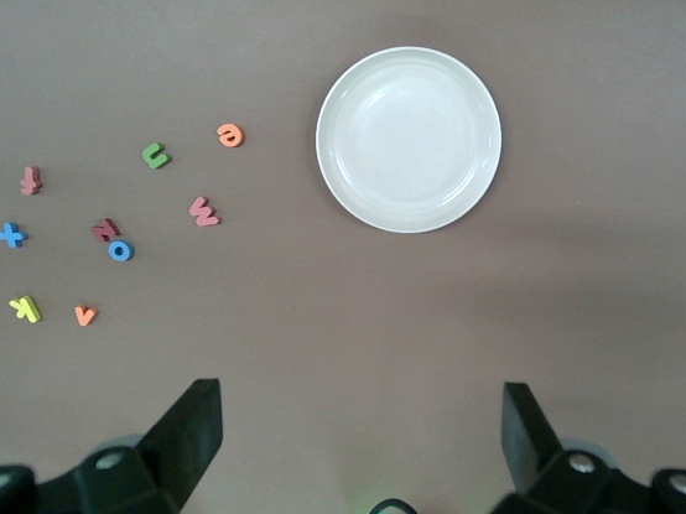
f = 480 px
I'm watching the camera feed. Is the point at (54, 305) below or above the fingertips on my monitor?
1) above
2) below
1)
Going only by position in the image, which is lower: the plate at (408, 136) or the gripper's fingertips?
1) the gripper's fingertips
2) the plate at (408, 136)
1)
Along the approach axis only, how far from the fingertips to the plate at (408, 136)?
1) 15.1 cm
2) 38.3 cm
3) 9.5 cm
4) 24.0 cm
2)
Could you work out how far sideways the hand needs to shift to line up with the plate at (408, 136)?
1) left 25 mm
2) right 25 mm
2)
